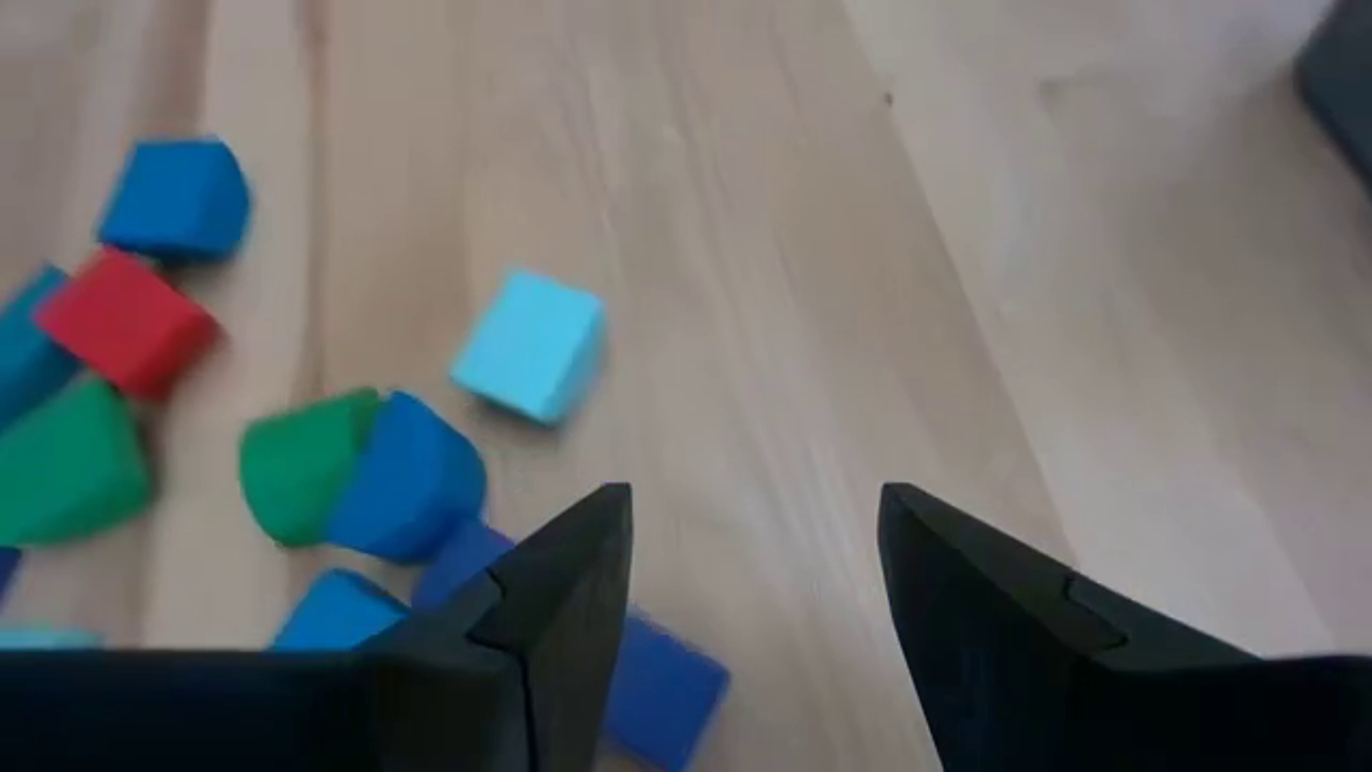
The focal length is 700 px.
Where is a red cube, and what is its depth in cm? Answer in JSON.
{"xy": [125, 318], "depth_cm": 19.5}
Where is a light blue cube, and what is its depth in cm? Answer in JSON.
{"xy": [528, 342], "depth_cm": 18.5}
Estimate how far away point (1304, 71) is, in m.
0.209
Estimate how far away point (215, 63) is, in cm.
26.0
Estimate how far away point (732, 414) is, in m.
0.190
